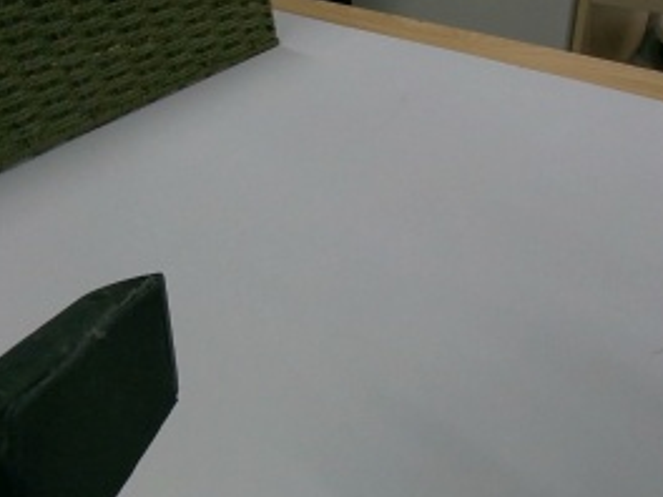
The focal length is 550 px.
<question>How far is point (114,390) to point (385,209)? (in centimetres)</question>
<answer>24.6</answer>
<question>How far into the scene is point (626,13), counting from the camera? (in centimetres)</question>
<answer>154.4</answer>
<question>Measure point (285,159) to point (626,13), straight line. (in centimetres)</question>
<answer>161.7</answer>
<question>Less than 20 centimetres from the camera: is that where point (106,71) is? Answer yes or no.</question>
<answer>No.</answer>
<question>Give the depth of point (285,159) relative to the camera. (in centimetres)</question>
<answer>36.9</answer>
